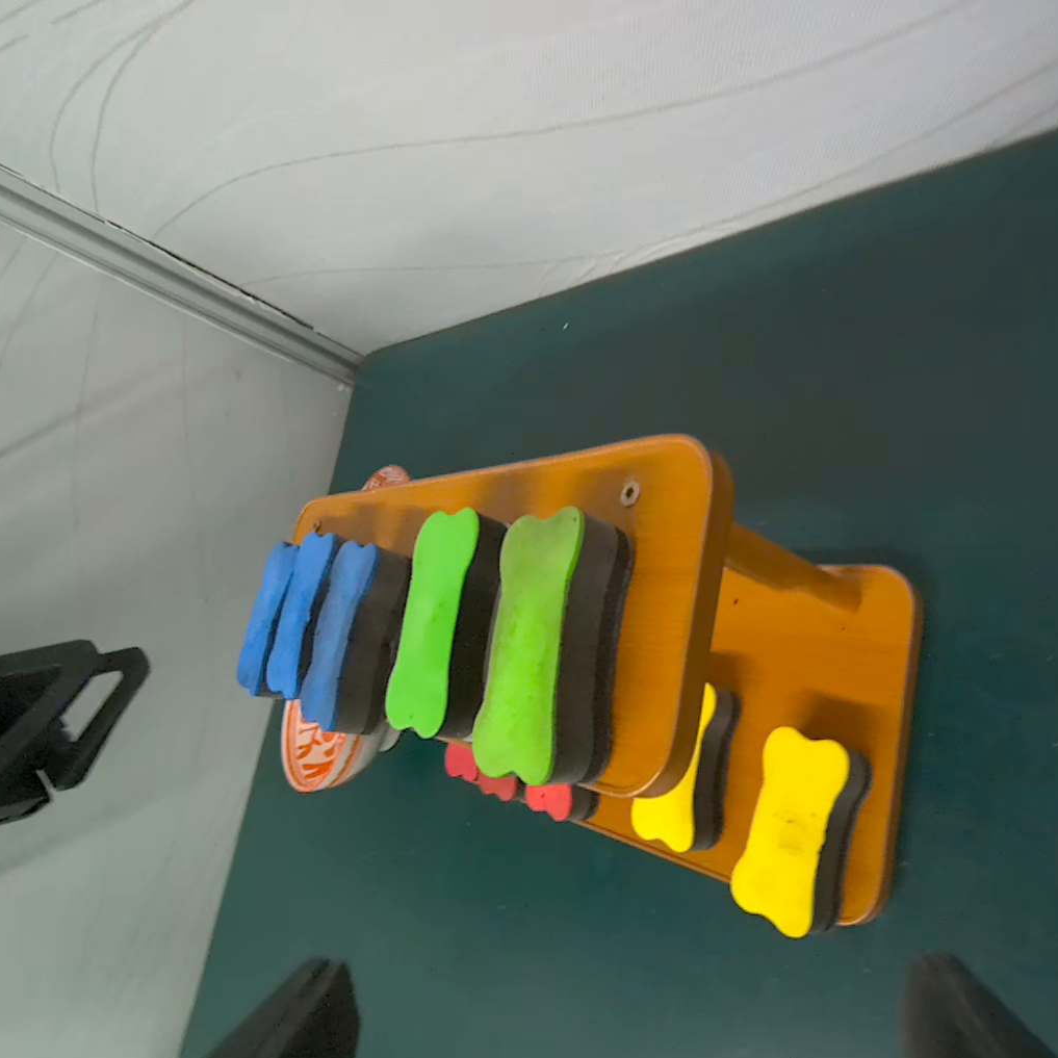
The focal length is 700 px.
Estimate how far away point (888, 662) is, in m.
0.284
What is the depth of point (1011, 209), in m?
0.307
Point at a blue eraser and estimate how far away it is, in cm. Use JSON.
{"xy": [314, 552], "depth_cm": 31.7}
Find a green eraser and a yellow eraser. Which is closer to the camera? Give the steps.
Green eraser: at (543, 543), depth ≈ 20.4 cm
Yellow eraser: at (786, 881), depth ≈ 26.9 cm
Comparison: 20.4 < 26.9
Closer to the camera: green eraser
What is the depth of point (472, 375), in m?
0.599
